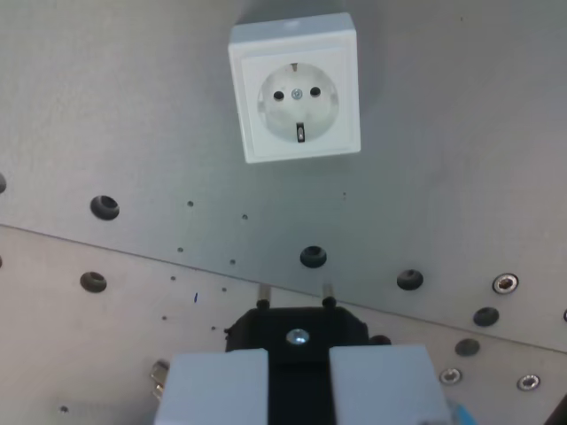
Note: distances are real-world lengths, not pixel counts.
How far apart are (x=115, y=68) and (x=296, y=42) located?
0.373 ft

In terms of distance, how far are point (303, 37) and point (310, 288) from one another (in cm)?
18.4

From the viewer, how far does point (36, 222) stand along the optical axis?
1.155 feet

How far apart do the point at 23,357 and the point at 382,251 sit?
28.0 centimetres

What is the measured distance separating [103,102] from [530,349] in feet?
1.137

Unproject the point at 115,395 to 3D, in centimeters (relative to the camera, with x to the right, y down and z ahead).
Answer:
(-13.5, 14.1, 42.7)

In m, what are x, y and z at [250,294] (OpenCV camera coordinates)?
(-0.026, 0.055, 0.380)

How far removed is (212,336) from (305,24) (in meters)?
0.233

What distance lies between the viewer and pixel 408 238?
359 mm

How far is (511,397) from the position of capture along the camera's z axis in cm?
43.1

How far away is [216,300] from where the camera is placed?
382mm

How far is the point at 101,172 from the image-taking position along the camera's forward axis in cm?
33.4

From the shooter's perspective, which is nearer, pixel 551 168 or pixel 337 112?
pixel 337 112

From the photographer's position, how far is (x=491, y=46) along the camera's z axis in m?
0.301

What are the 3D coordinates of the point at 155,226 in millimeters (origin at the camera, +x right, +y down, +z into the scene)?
(-86, 6, 353)

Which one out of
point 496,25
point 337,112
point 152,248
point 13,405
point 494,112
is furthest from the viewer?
point 13,405

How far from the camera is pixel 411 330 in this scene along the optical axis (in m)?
0.397

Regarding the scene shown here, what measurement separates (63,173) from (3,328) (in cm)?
14.2

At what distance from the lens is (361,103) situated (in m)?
0.314

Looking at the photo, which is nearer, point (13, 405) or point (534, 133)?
point (534, 133)

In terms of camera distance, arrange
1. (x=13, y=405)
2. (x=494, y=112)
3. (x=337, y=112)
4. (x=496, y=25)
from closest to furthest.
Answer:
1. (x=337, y=112)
2. (x=496, y=25)
3. (x=494, y=112)
4. (x=13, y=405)

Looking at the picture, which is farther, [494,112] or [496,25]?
[494,112]

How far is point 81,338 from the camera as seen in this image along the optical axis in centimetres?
39.9
